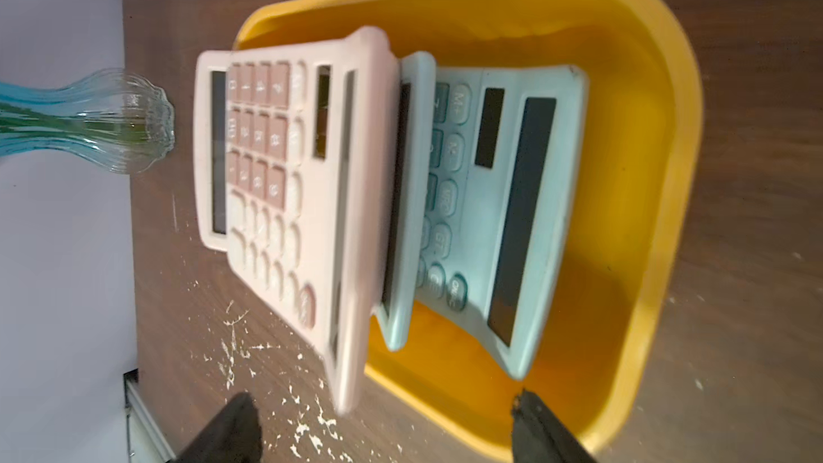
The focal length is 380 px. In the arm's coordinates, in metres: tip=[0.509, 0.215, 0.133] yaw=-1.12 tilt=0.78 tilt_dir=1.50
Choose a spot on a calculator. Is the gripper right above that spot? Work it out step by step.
Calculator: at (507, 128)
Going straight down, the gripper lands at: (506, 322)
Gap right in the image ≈ -0.006 m
Gap up in the image ≈ 0.073 m
Image right, in the arm's axes = (cos(yaw), sin(yaw)) = (cos(-1.12), sin(-1.12)) = (0.436, -0.900)
Image up, in the arm's axes = (-sin(yaw), cos(yaw)) = (0.900, 0.436)
Move = gap right · image right + gap up · image up = -0.006 · (0.436, -0.900) + 0.073 · (0.900, 0.436) = (0.063, 0.037) m
Goal = tip + move = (0.509, 0.215) + (0.063, 0.037) = (0.572, 0.252) m
Distance to move = √(0.063² + 0.037²) = 0.073 m
Lined up (within 0.02 m)? 0.073 ≥ 0.02, so no
